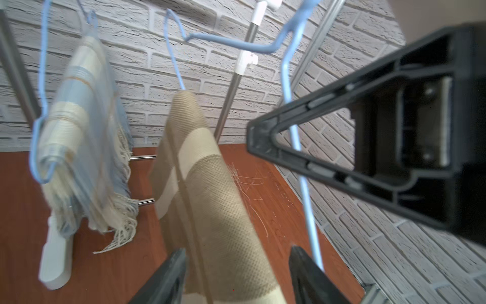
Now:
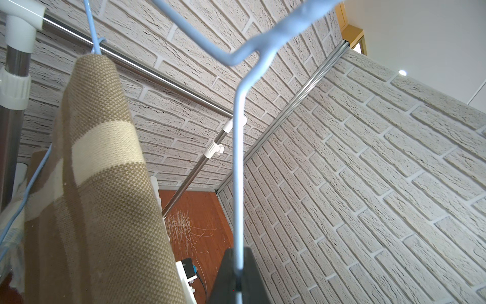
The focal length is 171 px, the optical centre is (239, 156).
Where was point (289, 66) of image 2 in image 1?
out of view
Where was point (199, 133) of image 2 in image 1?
[226, 68]
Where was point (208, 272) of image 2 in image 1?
[266, 217]
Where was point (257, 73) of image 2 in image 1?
moved
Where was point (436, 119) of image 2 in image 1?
out of view
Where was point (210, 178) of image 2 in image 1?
hidden
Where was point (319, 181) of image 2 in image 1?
hidden
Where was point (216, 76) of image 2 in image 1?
out of view
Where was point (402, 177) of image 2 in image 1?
out of view
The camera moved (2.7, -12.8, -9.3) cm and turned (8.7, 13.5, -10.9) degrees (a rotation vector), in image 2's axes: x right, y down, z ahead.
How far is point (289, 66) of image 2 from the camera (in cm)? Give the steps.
In image 1: out of view, so can't triangulate
Depth by eye ≈ 68.9 cm
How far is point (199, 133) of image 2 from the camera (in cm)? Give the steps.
In image 1: (226, 68)
Lens distortion: small, but non-square pixels can throw off triangulation
Depth by eye ≈ 71.4 cm
